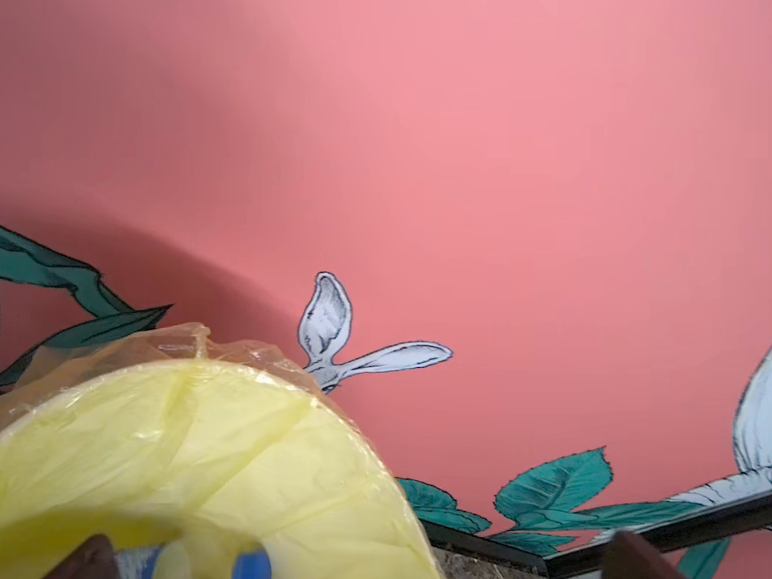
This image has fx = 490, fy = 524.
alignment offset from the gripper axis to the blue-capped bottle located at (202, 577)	11.2 centimetres to the left; 26.4 centimetres down
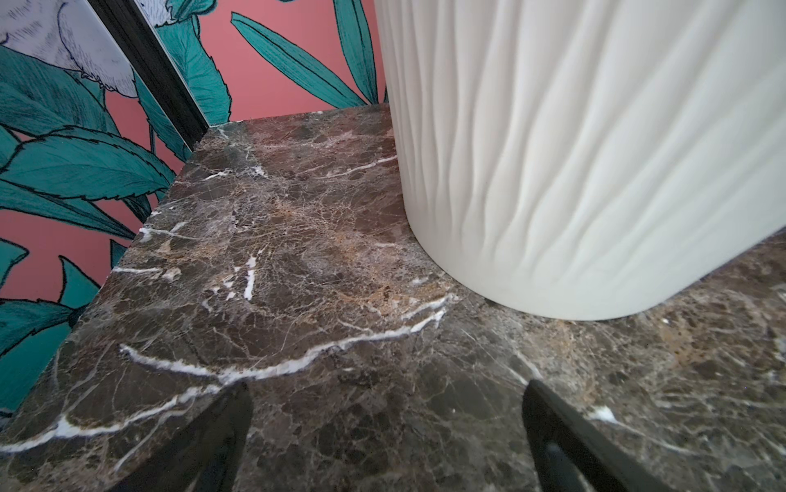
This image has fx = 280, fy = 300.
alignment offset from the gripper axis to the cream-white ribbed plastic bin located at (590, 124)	6.2 centimetres to the right; 7.9 centimetres up
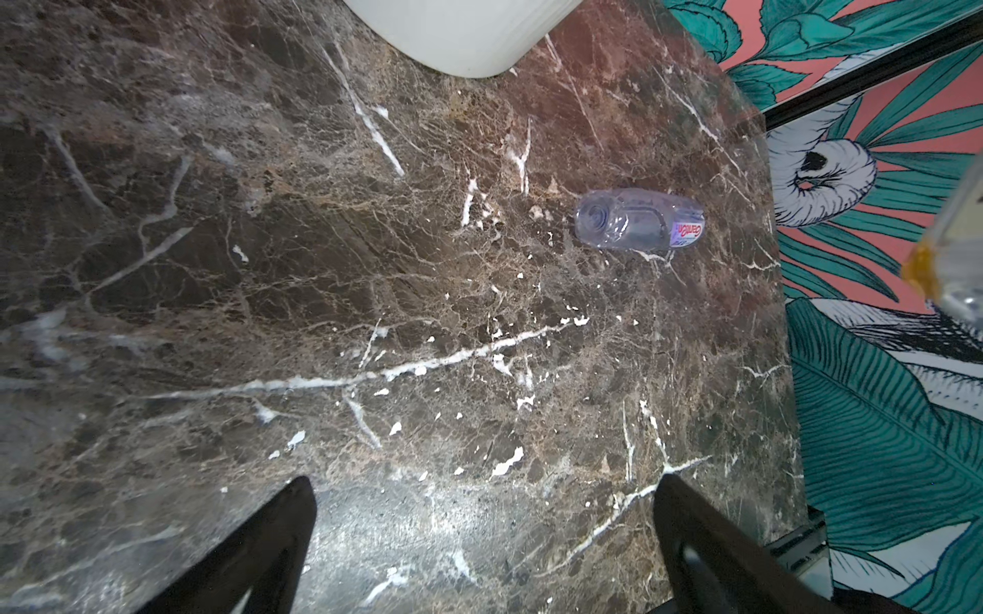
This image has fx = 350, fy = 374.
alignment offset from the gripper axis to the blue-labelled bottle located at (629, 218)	13.1 centimetres to the right; 1.1 centimetres up
